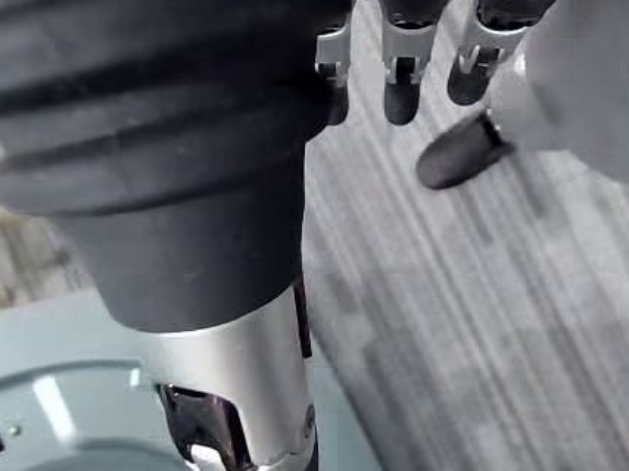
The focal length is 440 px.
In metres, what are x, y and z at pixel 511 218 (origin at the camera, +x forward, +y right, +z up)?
(0.557, 0.248, 0.022)

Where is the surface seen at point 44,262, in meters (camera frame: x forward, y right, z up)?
(0.940, -0.559, -0.055)

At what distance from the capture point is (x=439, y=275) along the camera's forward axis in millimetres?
602

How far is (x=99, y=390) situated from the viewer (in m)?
0.384

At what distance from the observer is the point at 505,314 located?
57.3 cm

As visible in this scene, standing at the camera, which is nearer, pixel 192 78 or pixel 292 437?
pixel 192 78

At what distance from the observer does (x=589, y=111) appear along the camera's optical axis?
219 millimetres

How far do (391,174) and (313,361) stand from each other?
0.939 ft

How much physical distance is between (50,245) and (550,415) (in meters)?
0.935

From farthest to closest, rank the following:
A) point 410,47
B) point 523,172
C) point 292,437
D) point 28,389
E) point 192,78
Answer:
point 523,172
point 28,389
point 410,47
point 292,437
point 192,78

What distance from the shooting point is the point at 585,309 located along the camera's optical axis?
53.7cm

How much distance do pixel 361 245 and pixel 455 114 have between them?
8.63 inches

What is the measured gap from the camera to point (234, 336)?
65mm

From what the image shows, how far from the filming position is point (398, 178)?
60.8 centimetres

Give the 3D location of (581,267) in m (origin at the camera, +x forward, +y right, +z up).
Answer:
(0.533, 0.321, -0.038)

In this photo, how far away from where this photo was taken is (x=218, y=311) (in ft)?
0.205

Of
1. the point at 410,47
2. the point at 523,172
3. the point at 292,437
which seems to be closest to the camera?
the point at 292,437

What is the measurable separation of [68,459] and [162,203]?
14.82 inches

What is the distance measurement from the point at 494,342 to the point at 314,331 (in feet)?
0.853

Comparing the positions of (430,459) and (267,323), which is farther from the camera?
(430,459)

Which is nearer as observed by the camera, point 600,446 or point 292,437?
point 292,437

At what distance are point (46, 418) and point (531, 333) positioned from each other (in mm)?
524

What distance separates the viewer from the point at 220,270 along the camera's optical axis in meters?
0.060
